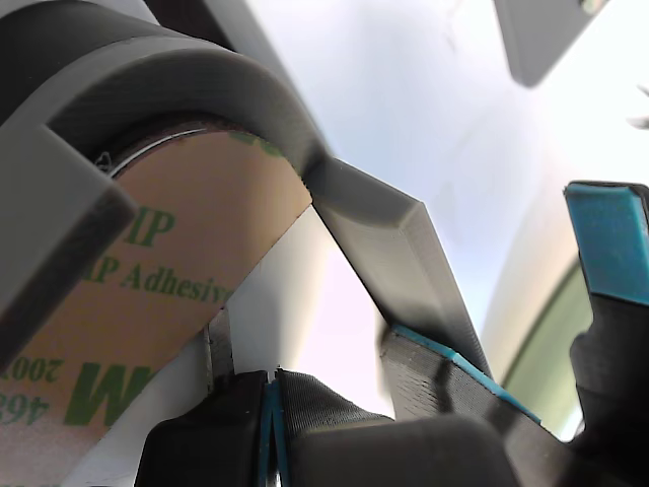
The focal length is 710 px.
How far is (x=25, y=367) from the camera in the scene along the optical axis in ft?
0.280

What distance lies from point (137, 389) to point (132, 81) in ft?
0.155

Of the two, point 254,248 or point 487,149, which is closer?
point 254,248

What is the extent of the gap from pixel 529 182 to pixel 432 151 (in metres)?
0.109

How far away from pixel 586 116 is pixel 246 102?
1.172ft

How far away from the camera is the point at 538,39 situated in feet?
1.076

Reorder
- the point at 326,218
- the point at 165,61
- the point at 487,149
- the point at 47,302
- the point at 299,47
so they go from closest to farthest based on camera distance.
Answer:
the point at 47,302 < the point at 165,61 < the point at 326,218 < the point at 299,47 < the point at 487,149

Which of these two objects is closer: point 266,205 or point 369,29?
point 266,205

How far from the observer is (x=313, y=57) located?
0.233m

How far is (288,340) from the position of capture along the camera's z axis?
5.08 inches

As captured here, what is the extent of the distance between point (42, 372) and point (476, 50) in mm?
257

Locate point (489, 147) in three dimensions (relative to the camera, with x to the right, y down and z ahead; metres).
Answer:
(0.077, -0.056, 0.341)

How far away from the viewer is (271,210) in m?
0.110

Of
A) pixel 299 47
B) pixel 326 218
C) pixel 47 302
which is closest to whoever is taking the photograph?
pixel 47 302

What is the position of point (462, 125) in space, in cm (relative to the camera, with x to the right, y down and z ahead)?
(5.9, -6.2, 31.6)

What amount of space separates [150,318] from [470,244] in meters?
0.291

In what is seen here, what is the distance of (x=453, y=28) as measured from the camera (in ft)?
0.912

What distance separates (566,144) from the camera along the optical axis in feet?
1.329

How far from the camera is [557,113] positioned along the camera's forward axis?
0.378 metres

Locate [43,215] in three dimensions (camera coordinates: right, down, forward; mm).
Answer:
(-32, -5, 70)

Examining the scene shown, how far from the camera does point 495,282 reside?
16.52 inches

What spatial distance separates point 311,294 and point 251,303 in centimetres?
1.5

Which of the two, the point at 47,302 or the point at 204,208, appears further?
the point at 204,208
